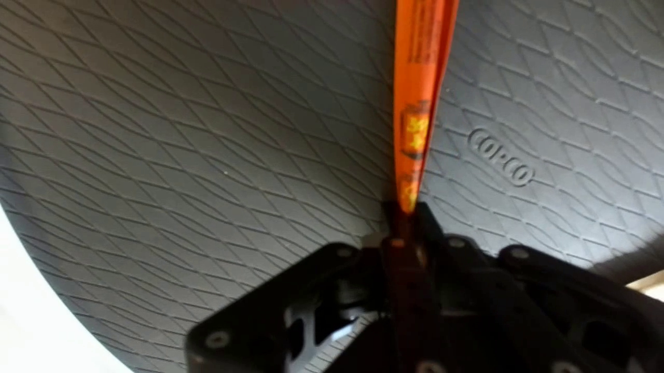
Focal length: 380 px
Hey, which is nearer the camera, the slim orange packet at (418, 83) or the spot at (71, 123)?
The slim orange packet at (418, 83)
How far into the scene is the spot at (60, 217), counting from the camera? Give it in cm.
About 16.3 cm
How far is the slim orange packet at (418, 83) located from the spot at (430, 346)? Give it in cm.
About 8.3 cm
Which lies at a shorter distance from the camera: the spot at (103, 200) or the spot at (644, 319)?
The spot at (644, 319)
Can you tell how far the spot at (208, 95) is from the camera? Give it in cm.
About 14.6 cm
